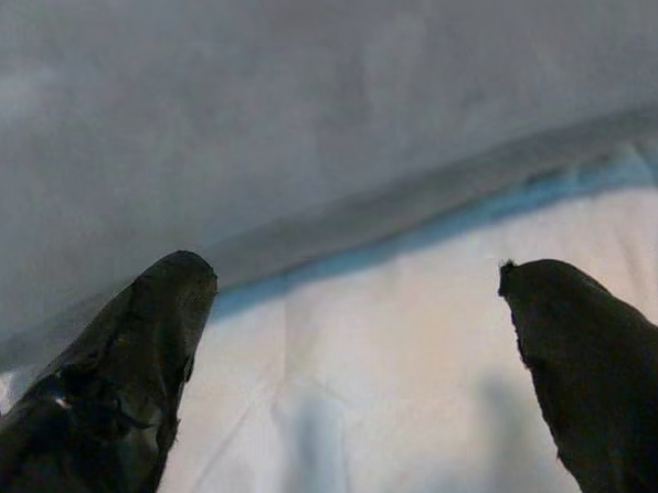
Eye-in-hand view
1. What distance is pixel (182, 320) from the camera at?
about 8.3 centimetres
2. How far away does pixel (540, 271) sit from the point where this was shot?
about 9.2 centimetres
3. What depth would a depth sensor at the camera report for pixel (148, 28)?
about 16.3 centimetres
